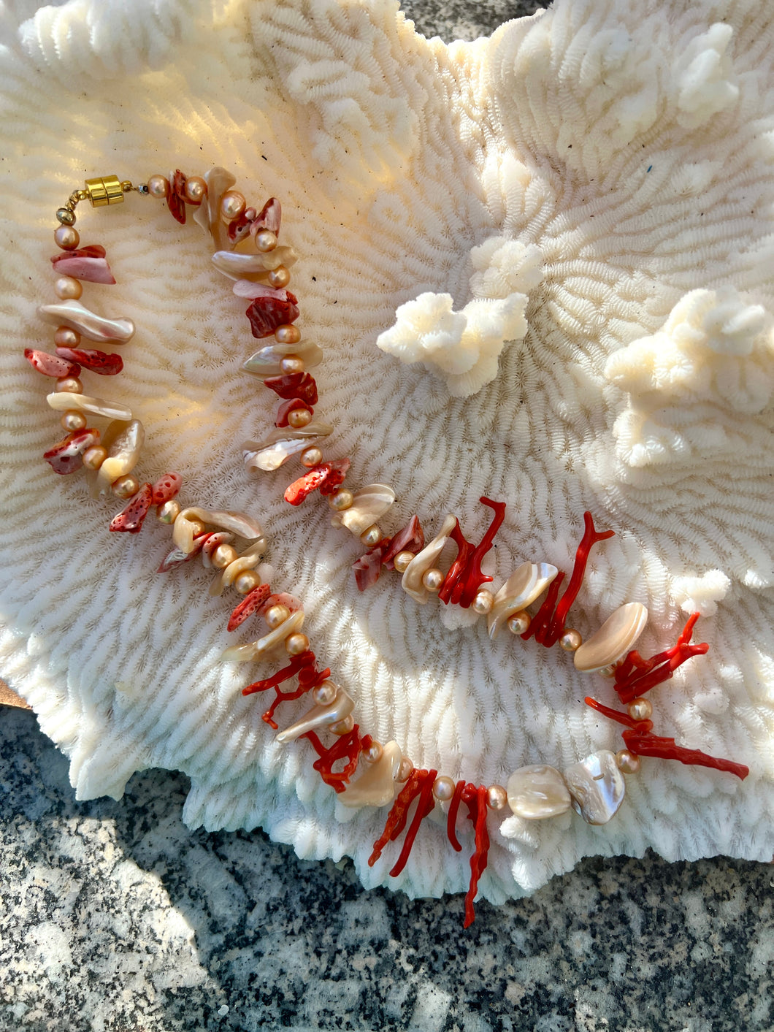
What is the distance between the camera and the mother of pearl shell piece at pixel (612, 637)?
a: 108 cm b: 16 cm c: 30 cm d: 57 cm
c
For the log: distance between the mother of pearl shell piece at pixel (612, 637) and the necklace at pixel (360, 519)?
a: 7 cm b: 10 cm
a
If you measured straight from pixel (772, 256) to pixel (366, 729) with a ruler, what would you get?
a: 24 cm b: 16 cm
b
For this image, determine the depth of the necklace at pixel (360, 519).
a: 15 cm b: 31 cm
b
